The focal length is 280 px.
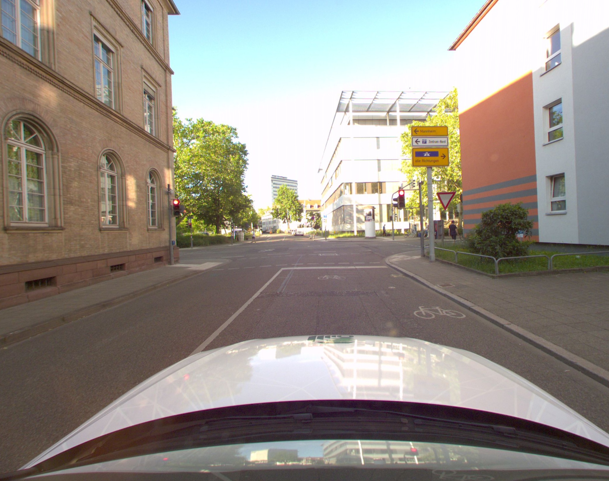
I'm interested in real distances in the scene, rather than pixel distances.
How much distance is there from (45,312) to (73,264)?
2.72 meters

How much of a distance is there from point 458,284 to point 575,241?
6573 mm

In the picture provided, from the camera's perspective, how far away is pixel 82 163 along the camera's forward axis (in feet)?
30.3

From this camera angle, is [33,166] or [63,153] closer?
[33,166]

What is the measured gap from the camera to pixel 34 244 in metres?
7.68

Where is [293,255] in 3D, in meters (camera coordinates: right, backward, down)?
(-0.55, -17.12, 0.84)

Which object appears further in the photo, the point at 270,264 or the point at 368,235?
the point at 368,235

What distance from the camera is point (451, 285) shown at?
6992 millimetres

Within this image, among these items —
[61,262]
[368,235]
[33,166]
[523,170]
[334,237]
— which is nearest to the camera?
[33,166]

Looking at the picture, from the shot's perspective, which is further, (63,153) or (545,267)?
(63,153)

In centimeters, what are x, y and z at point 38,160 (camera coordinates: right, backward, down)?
(-718, -826, -217)

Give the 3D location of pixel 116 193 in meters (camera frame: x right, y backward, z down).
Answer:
(-7.03, -11.26, -1.77)

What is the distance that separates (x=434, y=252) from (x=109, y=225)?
510 inches

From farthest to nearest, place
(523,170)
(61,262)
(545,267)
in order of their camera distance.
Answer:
1. (523,170)
2. (61,262)
3. (545,267)

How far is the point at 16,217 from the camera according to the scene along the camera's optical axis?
299 inches

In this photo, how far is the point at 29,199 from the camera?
7.87 meters

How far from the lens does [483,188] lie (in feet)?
47.0

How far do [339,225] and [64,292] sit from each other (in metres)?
46.4

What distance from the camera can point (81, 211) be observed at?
30.2 feet

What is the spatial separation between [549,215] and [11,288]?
663 inches

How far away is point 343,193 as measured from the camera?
46.8 m

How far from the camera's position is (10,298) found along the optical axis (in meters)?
6.96

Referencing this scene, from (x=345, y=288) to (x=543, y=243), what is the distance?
9.67 meters
